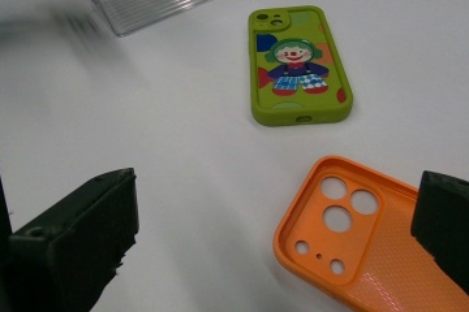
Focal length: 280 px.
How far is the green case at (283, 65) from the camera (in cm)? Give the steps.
Actual size ≈ 7.3 cm
Endpoints: (250, 68), (340, 62)
Apparent size = sqrt((340 - 250)^2 + (68 - 62)^2) = 90 px
Depth = focal length * actual size / apparent size = 280 * 7.3 / 90 = 22.7 cm
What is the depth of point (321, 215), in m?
0.17
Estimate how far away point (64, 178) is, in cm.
20.4
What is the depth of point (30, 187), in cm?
20.2
